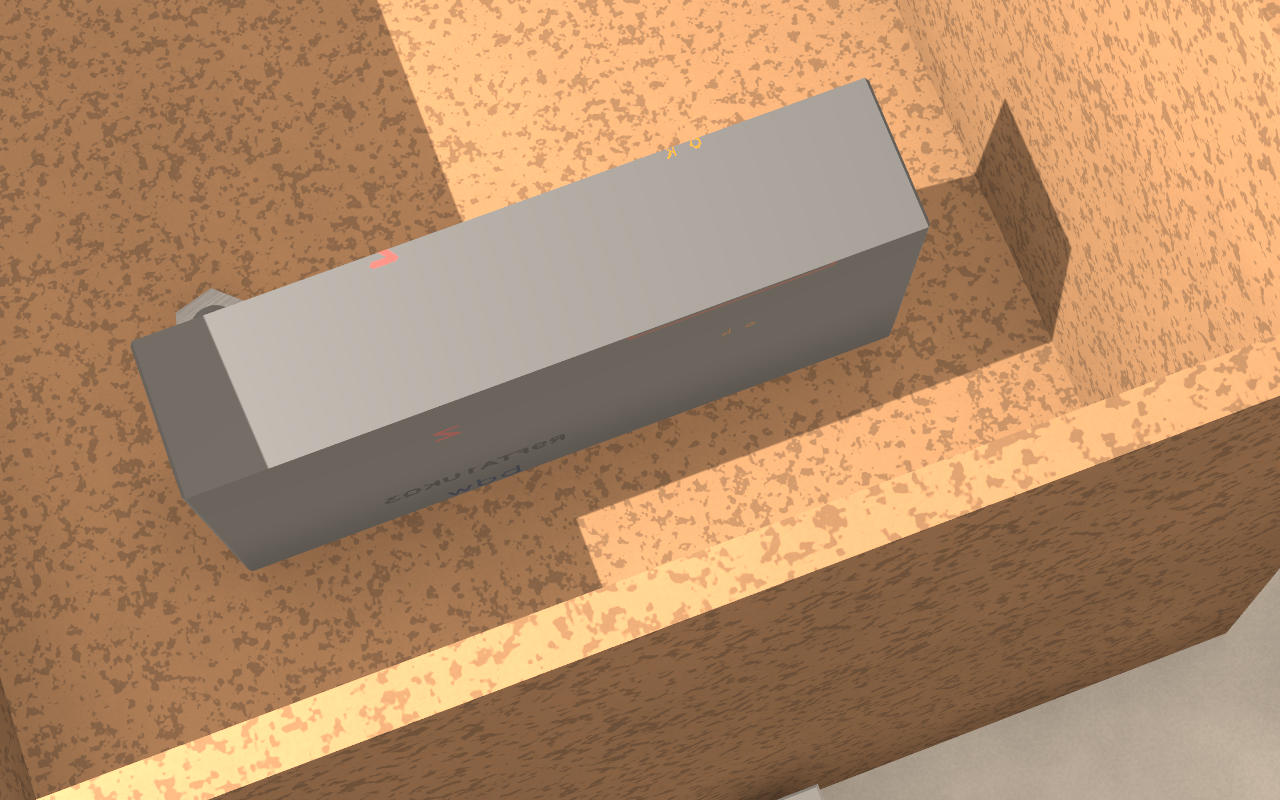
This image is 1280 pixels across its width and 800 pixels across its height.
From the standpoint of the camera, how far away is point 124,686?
0.60 metres

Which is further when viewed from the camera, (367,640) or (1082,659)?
(367,640)

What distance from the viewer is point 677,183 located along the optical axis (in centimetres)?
54.2

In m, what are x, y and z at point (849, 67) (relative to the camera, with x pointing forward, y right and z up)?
(0.653, 0.057, 0.090)

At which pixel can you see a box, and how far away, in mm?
(537, 327), 534 mm

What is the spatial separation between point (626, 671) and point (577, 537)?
8.39 inches

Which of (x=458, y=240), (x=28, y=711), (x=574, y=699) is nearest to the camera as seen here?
(x=574, y=699)

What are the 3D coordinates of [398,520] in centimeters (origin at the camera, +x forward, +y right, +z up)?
(61.6, -6.2, -3.1)

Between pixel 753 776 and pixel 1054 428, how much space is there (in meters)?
0.17

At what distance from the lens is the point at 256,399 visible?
1.738 ft

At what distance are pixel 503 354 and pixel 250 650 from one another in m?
0.12

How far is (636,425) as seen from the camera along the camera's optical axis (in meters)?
0.62

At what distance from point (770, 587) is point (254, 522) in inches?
8.42

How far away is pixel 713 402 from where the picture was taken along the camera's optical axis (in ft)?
2.04

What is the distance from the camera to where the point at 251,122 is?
2.146 ft

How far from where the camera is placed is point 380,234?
642 mm

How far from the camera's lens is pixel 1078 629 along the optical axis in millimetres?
520

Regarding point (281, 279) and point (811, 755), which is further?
point (281, 279)
